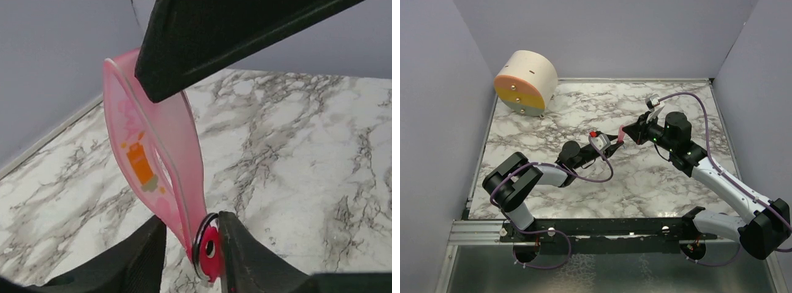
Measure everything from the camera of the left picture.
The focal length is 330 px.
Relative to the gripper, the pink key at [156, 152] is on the left.
